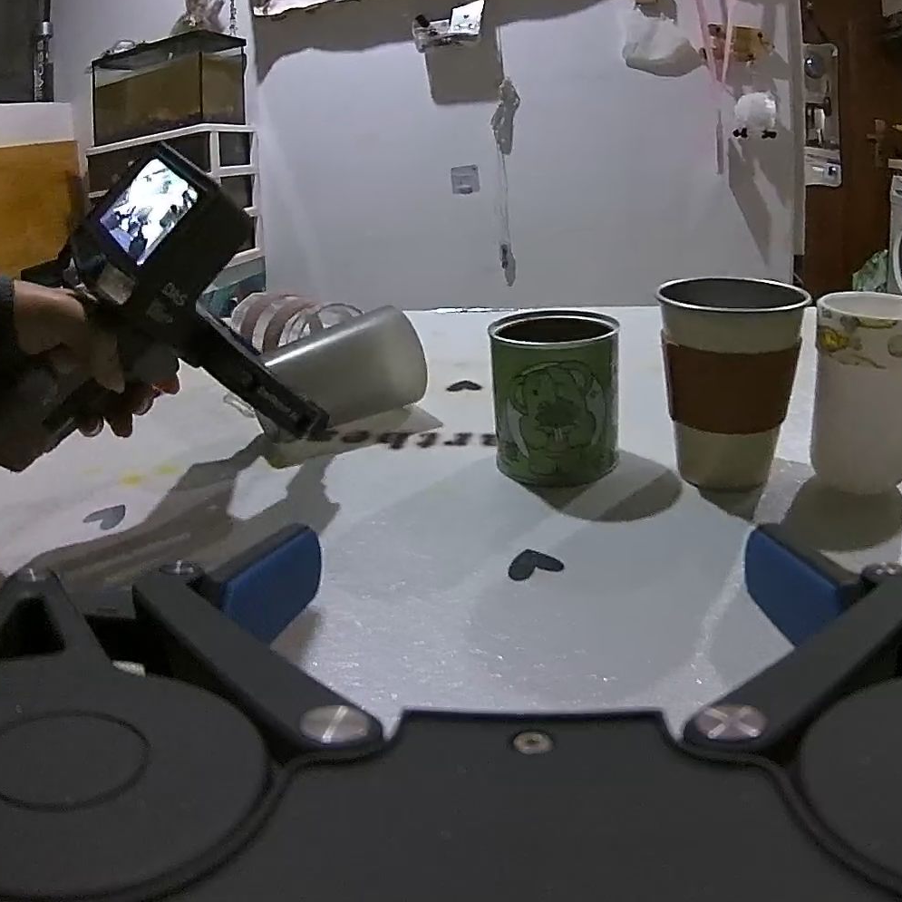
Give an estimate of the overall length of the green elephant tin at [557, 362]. 10.3 cm.
